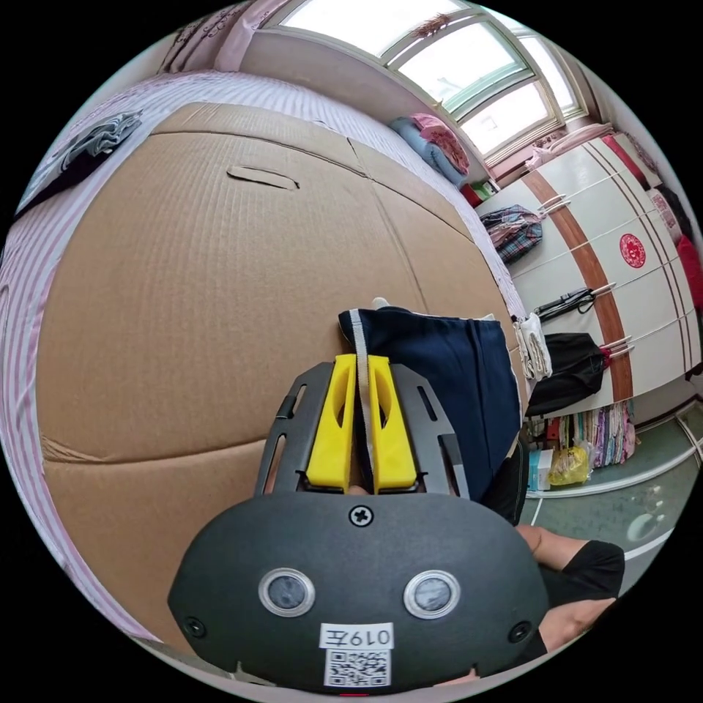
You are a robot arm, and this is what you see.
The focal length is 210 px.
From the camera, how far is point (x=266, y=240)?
approx. 29.2 centimetres
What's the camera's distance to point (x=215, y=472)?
approx. 17.3 centimetres
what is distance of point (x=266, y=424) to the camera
approx. 22.4 centimetres
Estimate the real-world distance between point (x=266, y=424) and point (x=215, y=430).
approx. 6.1 centimetres
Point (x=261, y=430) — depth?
approx. 21.7 centimetres
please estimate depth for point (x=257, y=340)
approx. 24.5 centimetres
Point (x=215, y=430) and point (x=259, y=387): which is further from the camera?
point (x=259, y=387)
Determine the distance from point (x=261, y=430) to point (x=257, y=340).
approx. 11.1 centimetres
